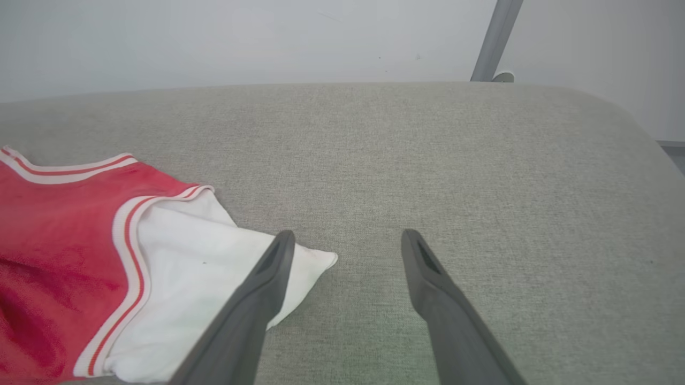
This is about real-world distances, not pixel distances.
how far is it the spot at <602, 117> to the spot at <325, 23>
A rough figure will do.
=> From the spot at <602, 117> to the spot at <325, 23> it is 389 millimetres.
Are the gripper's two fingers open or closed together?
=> The two fingers are open, with a gap between them.
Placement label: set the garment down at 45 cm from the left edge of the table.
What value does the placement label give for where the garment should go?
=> 45 cm
I want to know how far the spot at <602, 117> is from the camera. A rough figure will do.
=> Along the camera's viewing axis, the spot at <602, 117> is 283 millimetres out.
I'd like the distance from the camera to the spot at <325, 23>. A rough figure will do.
=> The range from the camera to the spot at <325, 23> is 418 millimetres.
I want to know how far the grey metal pole seen at <495, 37> is from the spot at <487, 107>. A rough figure will do.
=> The straight-line distance between the grey metal pole seen at <495, 37> and the spot at <487, 107> is 251 millimetres.
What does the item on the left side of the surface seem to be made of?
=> It seems to be made of soft fabric.
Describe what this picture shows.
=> A red and white piece of clothing with striped trim lies on the left of a grey surface, with two dark gripper fingers reaching in from the bottom.
